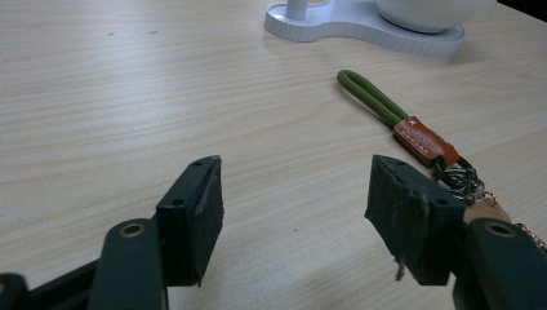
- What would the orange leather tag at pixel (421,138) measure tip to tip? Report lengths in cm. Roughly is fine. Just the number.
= 4
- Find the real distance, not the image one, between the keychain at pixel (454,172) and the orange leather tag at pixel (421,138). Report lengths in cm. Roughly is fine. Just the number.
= 3
